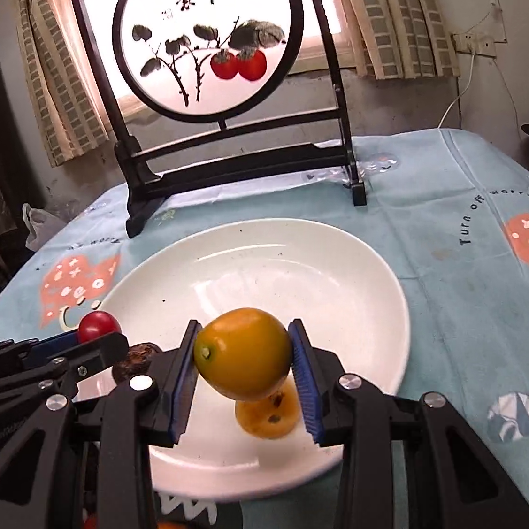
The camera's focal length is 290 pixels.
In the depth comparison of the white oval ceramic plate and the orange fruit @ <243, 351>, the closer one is the orange fruit.
